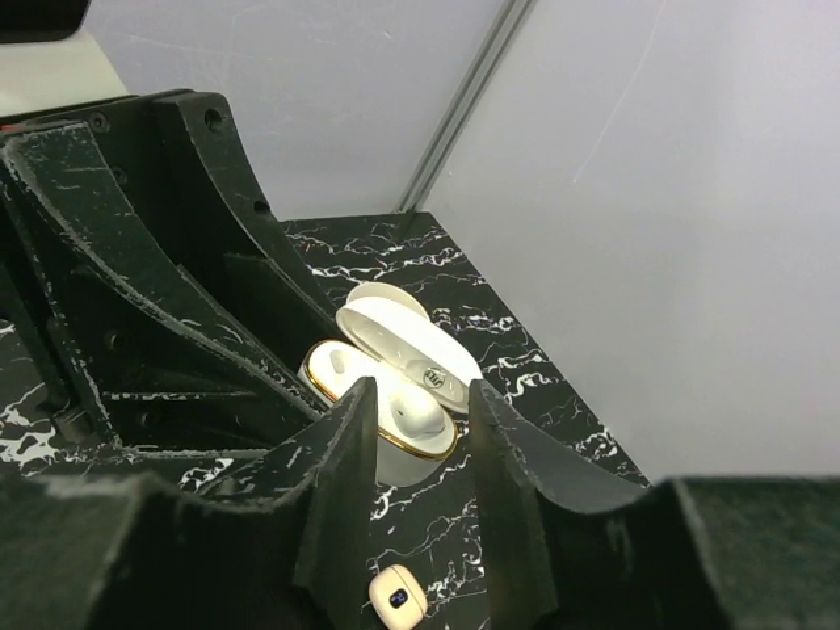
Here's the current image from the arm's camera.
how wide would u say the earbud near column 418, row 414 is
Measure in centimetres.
1.5 cm

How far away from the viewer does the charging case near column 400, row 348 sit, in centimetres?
15.8 cm

